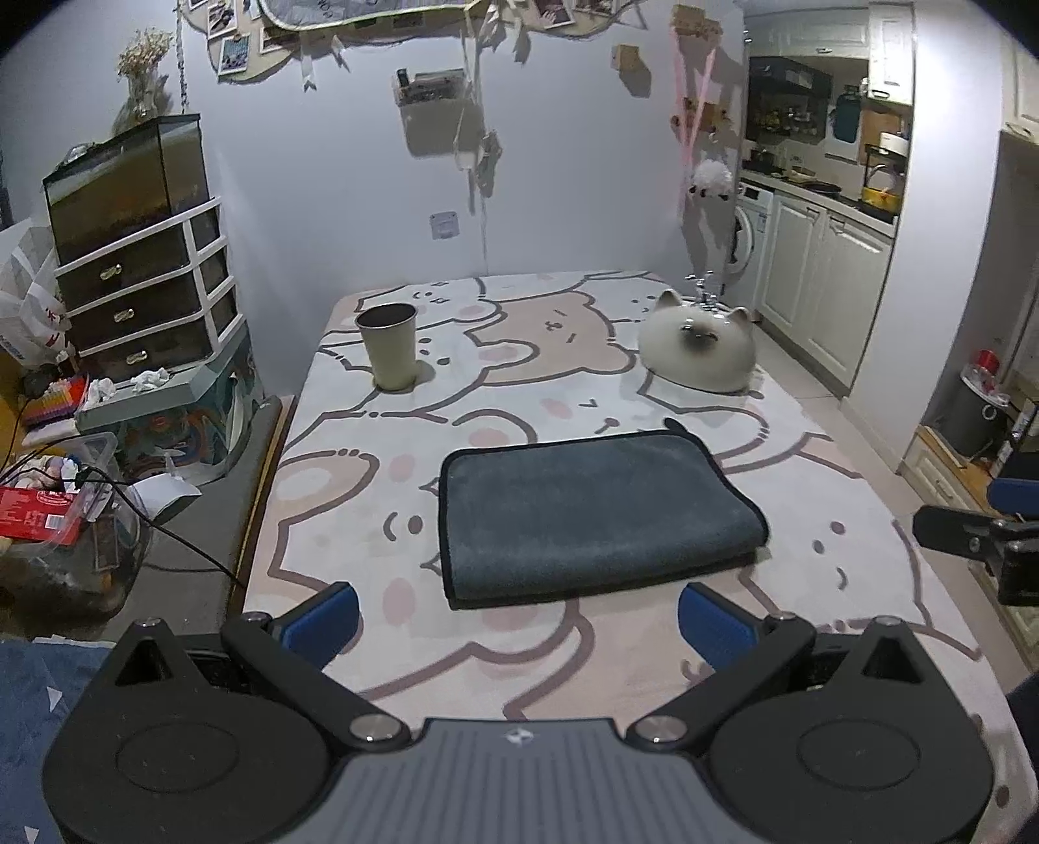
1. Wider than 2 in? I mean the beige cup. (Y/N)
Y
